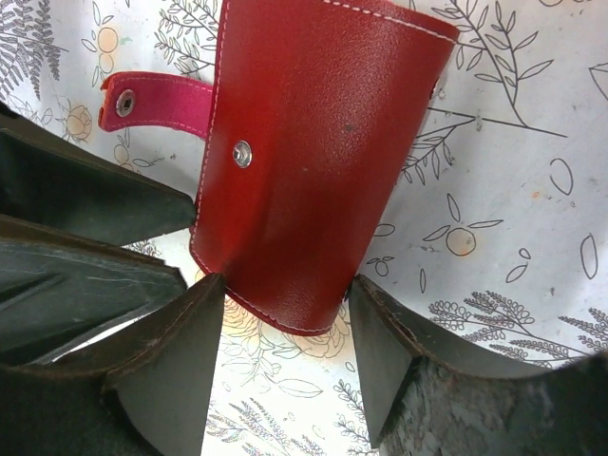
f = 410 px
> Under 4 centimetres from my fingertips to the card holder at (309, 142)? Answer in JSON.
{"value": false}
